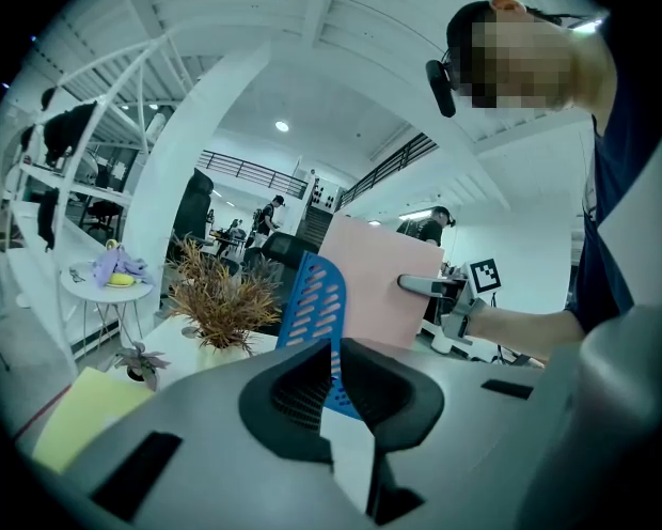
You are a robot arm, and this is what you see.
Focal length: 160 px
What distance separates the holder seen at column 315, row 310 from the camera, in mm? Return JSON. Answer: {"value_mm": 291}
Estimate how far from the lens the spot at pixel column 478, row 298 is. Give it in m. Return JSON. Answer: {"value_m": 0.21}
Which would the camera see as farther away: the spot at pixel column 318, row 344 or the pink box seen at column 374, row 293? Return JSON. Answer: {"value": "pink box seen at column 374, row 293"}
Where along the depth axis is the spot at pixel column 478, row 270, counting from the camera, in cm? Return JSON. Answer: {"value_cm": 21}
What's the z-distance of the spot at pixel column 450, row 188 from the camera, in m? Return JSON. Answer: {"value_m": 2.18}
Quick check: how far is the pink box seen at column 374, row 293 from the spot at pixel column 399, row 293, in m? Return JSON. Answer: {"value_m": 0.05}
